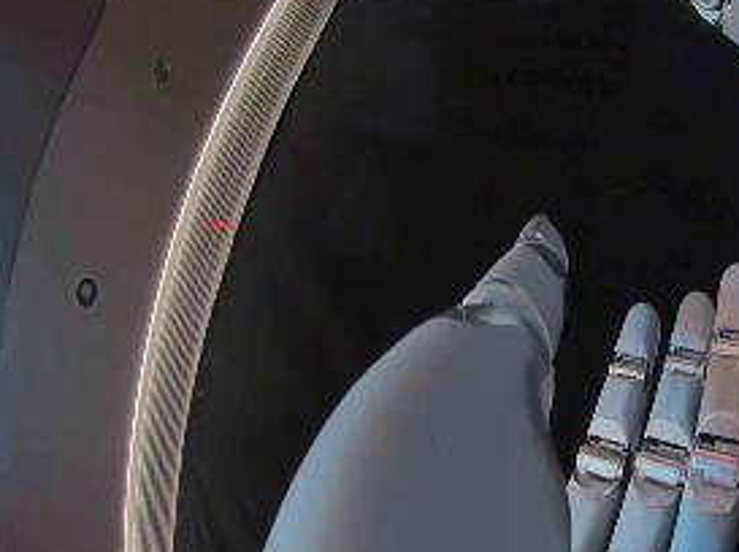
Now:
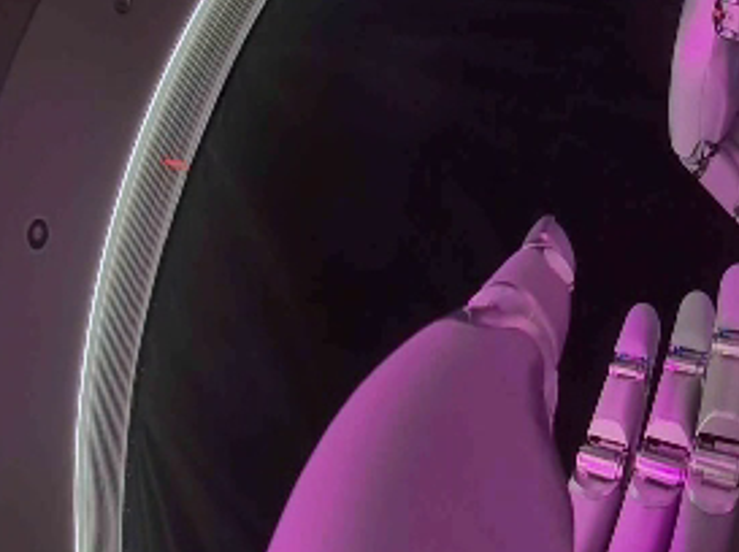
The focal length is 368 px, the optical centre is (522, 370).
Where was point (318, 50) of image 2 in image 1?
[356, 109]
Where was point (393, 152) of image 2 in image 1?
[438, 212]
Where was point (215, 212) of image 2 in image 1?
[261, 272]
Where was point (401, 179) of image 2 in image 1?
[448, 240]
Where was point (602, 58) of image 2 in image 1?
[643, 103]
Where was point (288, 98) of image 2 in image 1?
[329, 159]
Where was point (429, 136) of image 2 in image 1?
[473, 195]
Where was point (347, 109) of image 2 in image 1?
[389, 169]
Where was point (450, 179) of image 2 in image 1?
[497, 239]
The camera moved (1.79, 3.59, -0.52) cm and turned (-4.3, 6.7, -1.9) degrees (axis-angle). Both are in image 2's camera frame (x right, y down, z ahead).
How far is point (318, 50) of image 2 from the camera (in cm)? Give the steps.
Match in image 1: (356, 109)
Lens distortion: too large to triangulate
Depth by eye ≈ 69.9 cm
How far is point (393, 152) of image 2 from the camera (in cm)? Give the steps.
Match in image 1: (438, 212)
Lens distortion: too large to triangulate
Depth by eye ≈ 63.8 cm
